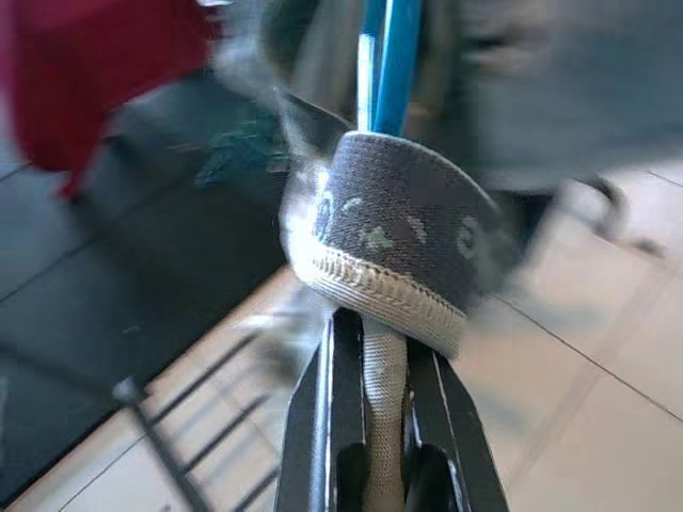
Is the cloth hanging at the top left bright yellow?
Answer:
No, it's dark red.
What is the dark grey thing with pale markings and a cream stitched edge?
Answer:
It is a piece of fabric, like a band or cuff, held in the gripper.
What distance is the point at (545, 368) from the camera at in inches? Round it. Number only.
Answer:
33
The patterned waistband at (400, 228) is how far from the camera in inches? Round it. Number only.
Answer:
3
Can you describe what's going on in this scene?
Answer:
A black gripper is holding a grey fabric band with pale markings and a cream edge, with a cream strip running down between its jaws. Something bright blue rises behind the band, and red cloth hangs at the upper left. The blurry background shows pale floor tiles, a dark surface on the left and some dark metal bars at the lower left.
closer one? the point at (448, 418) / the point at (116, 435)
Answer:
point at (448, 418)
